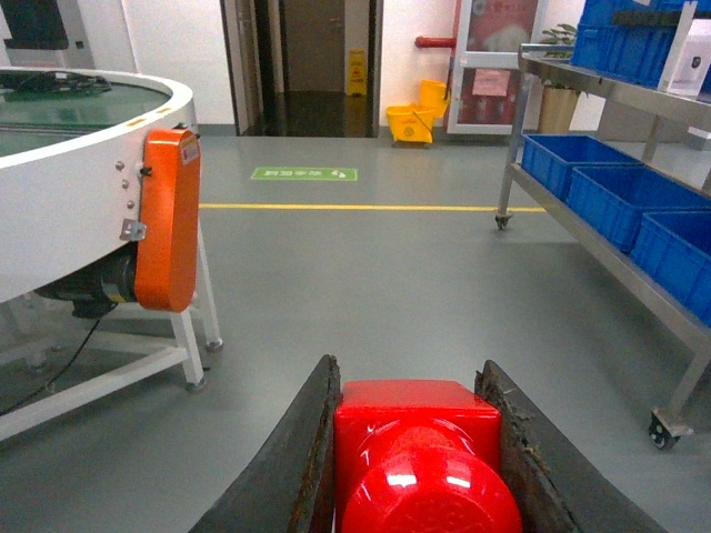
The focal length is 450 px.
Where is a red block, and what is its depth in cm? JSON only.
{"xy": [416, 441], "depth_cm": 7.5}
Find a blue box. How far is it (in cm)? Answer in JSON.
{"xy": [551, 156], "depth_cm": 198.2}
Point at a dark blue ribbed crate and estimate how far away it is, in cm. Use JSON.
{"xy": [672, 249], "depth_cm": 129.4}
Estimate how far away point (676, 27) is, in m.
1.394
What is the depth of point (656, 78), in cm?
149.1
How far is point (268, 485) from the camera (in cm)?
6.5
